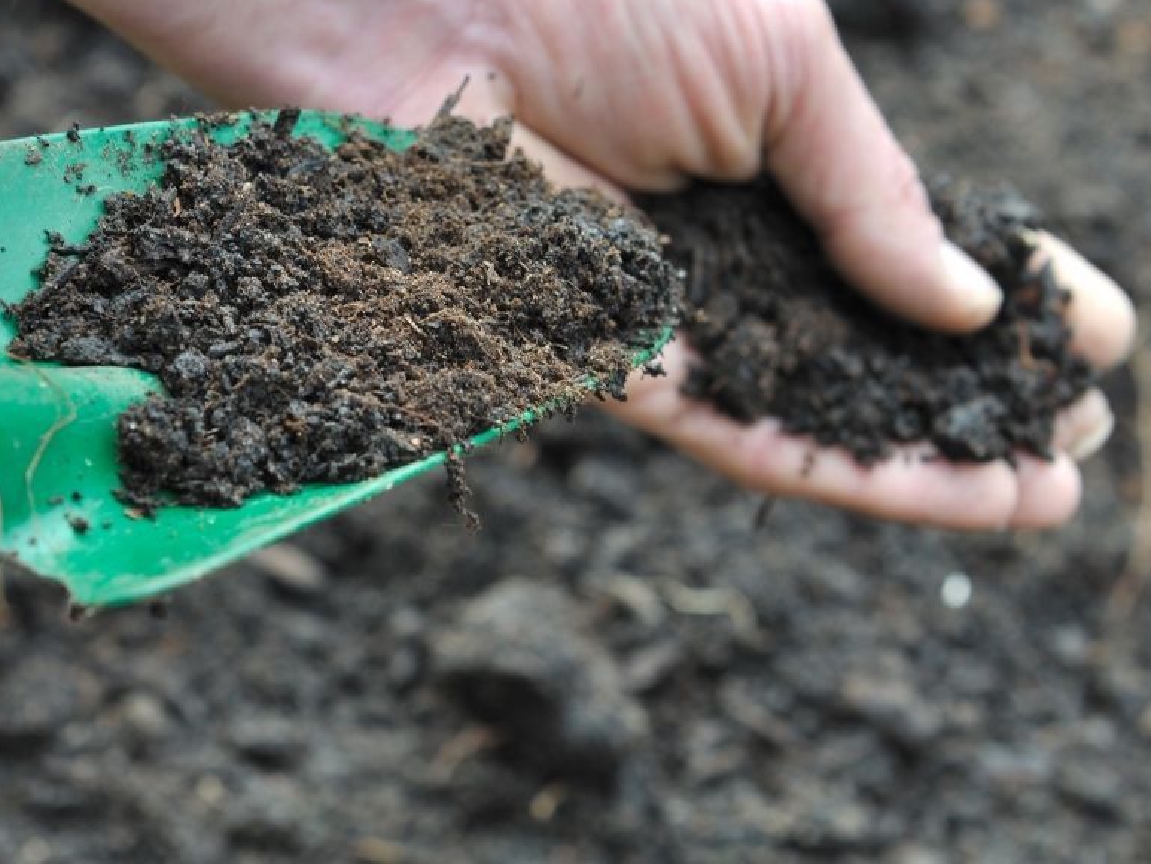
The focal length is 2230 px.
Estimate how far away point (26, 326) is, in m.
0.370
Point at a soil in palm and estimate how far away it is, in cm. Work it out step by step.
Pixel: (856, 343)
Edge pixels: (669, 253), (1089, 383)
Size in the image = √((1089 - 669)² + (383 - 253)²) = 440 px
True size ≈ 9.2 cm
Distance from the camera = focal length × true size / size in the image = 2230 × 9.2 / 440 = 46.6 cm
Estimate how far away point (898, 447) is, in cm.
46.9
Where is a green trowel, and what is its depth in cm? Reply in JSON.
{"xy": [82, 404], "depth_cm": 36.3}
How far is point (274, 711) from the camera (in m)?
0.511
